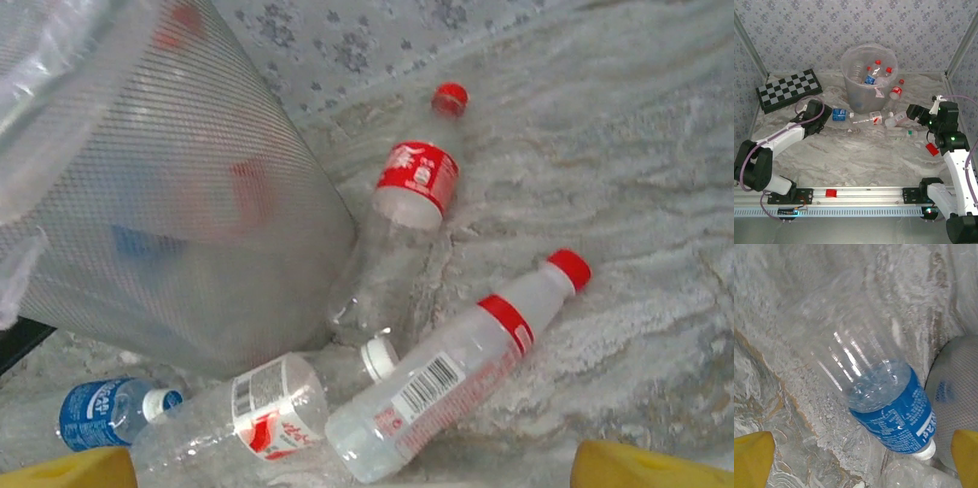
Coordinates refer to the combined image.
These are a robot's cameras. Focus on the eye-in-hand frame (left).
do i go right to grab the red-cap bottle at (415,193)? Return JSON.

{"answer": true}

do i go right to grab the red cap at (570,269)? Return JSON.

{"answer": true}

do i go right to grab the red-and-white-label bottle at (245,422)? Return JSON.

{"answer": false}

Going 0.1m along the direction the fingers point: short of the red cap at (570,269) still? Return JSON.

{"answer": true}

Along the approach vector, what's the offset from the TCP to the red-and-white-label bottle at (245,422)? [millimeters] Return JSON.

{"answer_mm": 192}

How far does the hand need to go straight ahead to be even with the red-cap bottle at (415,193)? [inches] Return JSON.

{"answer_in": 11.7}

